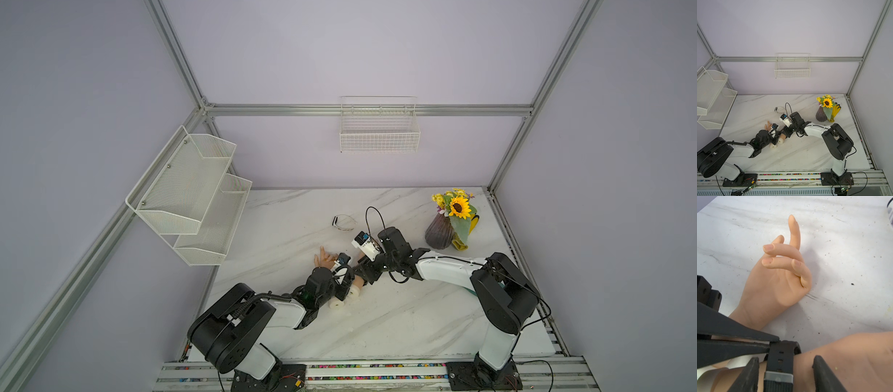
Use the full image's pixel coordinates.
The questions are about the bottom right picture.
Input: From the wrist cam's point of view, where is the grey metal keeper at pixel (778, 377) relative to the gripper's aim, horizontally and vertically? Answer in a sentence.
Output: Jog 0.5cm left and 0.1cm down.
